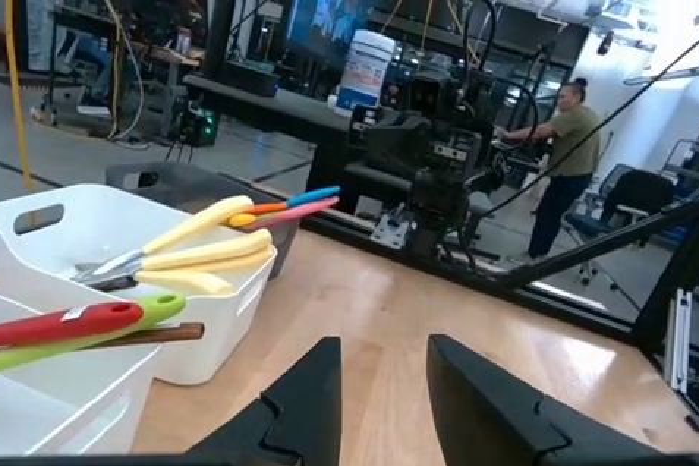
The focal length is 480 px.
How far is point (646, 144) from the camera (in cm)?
417.5
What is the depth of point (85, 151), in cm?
374.2
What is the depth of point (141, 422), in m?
0.301
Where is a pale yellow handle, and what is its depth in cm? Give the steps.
Pixel: (223, 210)
Edge pixels: (144, 250), (248, 197)
Size in the image = √((248 − 144)² + (250 − 197)²) = 117 px
Physical size ≈ 10.4 cm
Depth = focal length × physical size / size in the image = 480 × 10.4 / 117 = 42.7 cm
